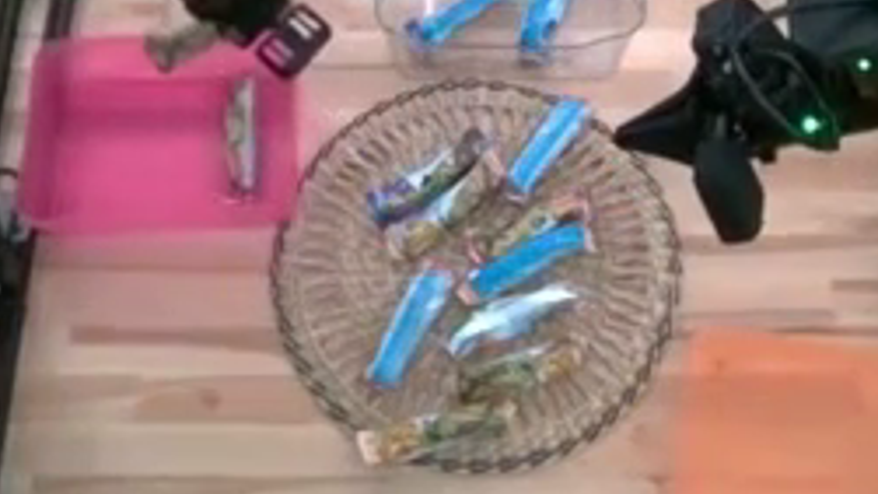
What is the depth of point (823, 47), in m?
0.615
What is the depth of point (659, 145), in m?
0.757
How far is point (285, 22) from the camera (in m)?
0.854
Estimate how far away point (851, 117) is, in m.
0.683
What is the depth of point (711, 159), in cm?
66.8
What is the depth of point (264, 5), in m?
0.863
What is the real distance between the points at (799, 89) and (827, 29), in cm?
7.4
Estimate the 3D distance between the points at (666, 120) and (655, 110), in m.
0.019
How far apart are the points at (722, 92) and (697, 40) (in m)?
0.073
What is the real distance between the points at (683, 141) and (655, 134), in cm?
1.9
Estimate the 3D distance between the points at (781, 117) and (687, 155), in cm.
7.5
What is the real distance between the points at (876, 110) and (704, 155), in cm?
10.8
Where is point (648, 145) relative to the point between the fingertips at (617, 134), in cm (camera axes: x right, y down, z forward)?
1.9, 0.7, -1.7
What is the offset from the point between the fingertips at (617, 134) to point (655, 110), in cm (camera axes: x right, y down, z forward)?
2.4, -1.7, -1.6
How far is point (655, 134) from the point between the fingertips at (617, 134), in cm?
3.6
